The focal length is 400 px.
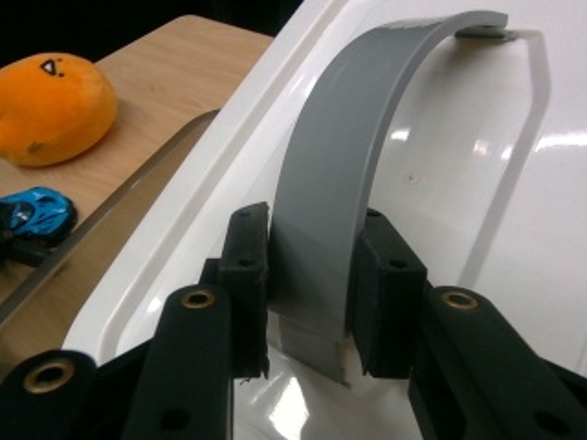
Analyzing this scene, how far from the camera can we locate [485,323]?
6.7 centimetres

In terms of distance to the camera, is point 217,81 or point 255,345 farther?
point 217,81

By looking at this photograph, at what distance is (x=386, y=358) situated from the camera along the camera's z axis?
3.16 inches

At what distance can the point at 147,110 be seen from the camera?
0.506m

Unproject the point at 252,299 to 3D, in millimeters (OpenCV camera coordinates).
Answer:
(-8, 15, 76)

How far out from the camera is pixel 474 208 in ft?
0.431

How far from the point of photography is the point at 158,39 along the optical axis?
637mm

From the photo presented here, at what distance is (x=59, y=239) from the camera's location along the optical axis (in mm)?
368

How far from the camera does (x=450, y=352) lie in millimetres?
63

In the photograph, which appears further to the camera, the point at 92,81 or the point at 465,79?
the point at 92,81

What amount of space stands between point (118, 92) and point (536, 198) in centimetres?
54.7

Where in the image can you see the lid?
[575,184]

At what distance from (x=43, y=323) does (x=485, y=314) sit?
34.3 cm

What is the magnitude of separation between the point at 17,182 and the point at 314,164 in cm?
46.4

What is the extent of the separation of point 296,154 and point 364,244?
2.6cm

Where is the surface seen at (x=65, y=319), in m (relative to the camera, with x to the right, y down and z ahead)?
(-0.186, 0.082, 0.312)

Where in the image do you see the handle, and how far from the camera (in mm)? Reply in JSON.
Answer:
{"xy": [336, 173], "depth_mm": 87}

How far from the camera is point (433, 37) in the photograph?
0.095 m
